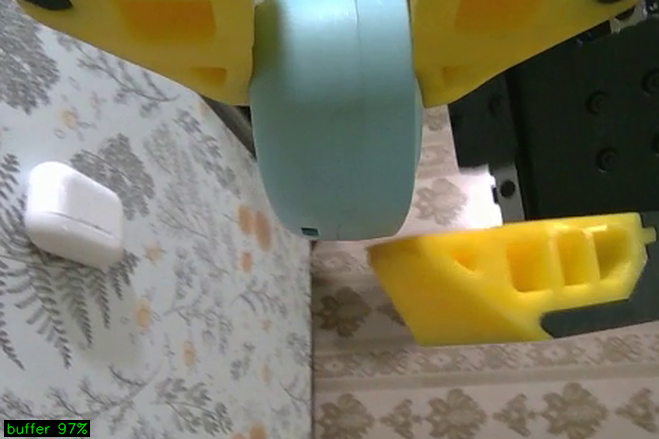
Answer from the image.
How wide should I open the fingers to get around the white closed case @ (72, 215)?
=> 5cm
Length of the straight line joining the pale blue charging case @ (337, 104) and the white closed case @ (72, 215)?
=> 23cm
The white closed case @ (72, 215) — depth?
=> 27cm
